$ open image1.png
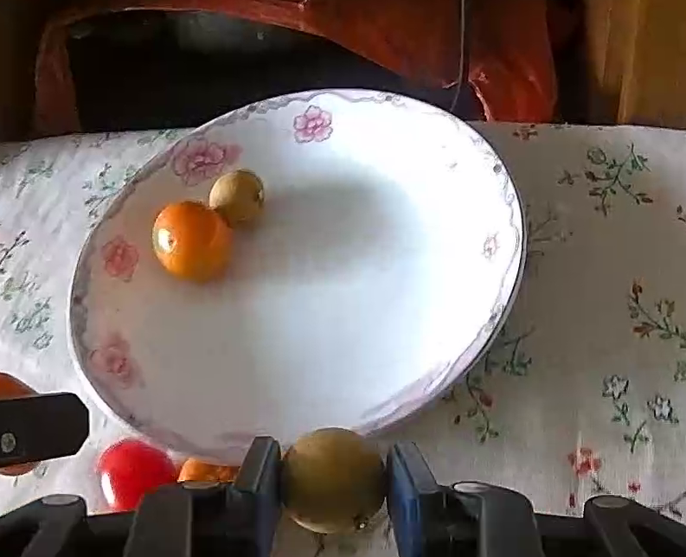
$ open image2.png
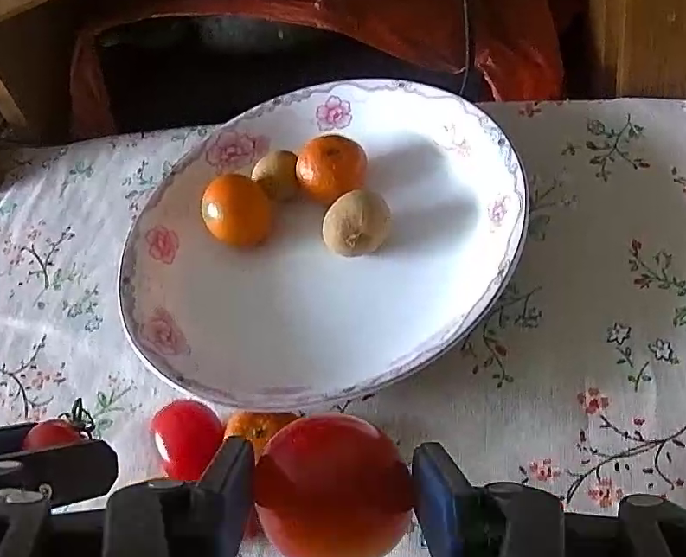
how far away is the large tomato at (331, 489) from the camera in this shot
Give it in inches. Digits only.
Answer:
5.1
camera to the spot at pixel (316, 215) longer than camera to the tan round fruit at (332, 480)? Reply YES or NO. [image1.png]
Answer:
YES.
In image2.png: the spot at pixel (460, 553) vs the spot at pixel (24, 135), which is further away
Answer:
spot at pixel (24, 135)
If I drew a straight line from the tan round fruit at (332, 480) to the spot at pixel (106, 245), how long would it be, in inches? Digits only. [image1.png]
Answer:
7.4
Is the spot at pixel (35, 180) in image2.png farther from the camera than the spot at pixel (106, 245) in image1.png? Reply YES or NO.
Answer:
YES.
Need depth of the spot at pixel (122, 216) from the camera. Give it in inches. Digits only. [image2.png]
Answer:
14.5
